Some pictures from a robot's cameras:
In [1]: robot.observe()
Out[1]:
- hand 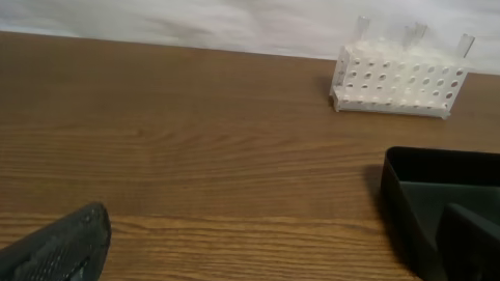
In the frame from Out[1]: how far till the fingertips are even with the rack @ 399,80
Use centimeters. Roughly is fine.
37 centimetres.
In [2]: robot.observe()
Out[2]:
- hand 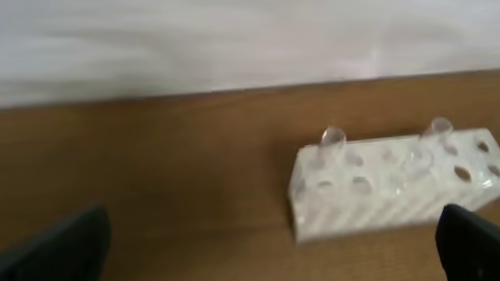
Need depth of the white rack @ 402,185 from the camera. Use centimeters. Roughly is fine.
27 centimetres.
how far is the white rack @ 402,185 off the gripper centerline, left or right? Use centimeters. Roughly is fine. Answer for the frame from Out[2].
10 centimetres to the right.
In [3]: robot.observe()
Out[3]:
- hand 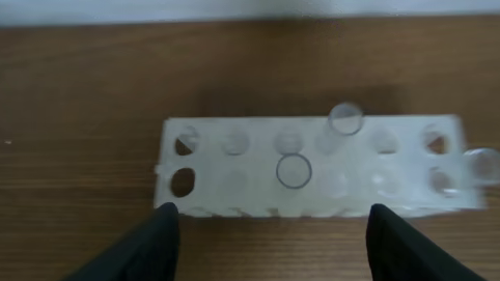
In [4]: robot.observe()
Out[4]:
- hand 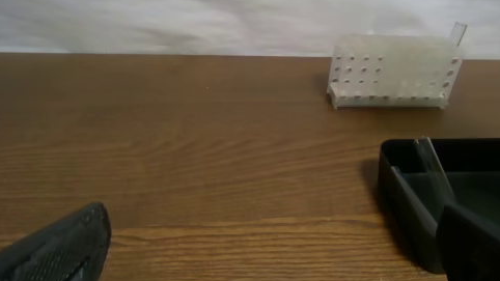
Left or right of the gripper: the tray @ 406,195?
Right.
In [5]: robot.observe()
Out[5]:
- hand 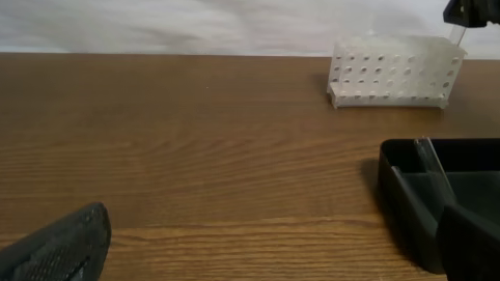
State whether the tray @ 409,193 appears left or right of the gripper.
Right.
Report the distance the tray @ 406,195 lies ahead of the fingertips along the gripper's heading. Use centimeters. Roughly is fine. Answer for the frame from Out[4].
16 centimetres.
